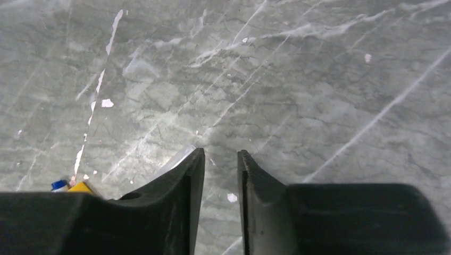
**Question:** What is the separation between the fingertips and the blue cap?
[A] 82 millimeters
[B] 125 millimeters
**Answer:** [B]

